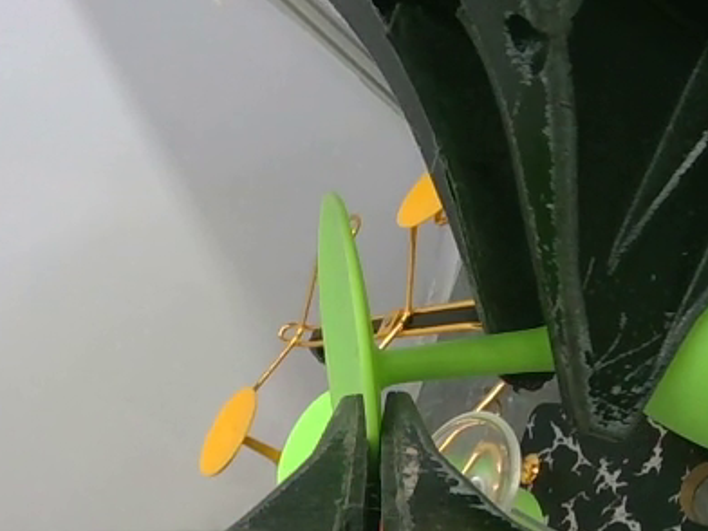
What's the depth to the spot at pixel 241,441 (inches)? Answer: 20.2
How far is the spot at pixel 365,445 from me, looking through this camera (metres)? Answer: 0.112
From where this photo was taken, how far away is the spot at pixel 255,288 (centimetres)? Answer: 79.5
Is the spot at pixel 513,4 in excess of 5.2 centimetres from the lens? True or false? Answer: true
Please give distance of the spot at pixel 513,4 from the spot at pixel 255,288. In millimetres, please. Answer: 709
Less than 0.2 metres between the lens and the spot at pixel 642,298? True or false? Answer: true
